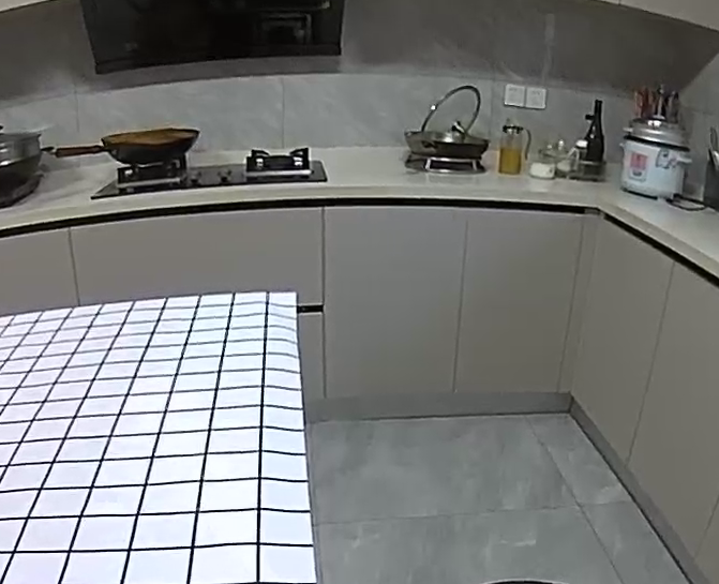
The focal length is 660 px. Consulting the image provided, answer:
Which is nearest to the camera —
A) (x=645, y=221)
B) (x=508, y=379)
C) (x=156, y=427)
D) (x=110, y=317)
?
(x=156, y=427)

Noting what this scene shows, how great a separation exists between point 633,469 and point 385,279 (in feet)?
3.128

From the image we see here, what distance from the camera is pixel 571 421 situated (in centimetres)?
224.6

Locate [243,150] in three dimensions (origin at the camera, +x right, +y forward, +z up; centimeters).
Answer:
(-42.5, 240.0, 54.0)

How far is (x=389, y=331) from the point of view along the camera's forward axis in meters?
2.117

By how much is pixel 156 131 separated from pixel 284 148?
0.493m

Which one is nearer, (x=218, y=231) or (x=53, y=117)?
(x=218, y=231)

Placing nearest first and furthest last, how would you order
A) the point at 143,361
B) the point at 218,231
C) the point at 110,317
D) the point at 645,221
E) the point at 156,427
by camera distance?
the point at 156,427 < the point at 143,361 < the point at 110,317 < the point at 645,221 < the point at 218,231

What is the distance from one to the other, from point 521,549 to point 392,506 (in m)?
0.388

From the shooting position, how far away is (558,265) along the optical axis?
82.21 inches

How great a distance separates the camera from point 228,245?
1955 millimetres

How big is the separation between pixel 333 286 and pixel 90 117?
1170mm

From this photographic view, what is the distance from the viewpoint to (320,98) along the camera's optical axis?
2371 mm

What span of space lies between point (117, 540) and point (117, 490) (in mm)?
61

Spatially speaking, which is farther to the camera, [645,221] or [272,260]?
[272,260]

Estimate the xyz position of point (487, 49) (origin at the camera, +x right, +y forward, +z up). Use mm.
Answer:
(453, 2353, 940)

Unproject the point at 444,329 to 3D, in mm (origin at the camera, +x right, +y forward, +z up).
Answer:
(274, 2132, -120)

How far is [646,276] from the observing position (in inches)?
67.55

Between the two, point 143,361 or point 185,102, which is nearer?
point 143,361

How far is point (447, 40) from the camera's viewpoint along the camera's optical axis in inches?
91.62

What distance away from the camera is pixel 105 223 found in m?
1.882

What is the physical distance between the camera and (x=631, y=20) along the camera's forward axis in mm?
2321

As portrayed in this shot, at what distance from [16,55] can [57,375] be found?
2.048 metres
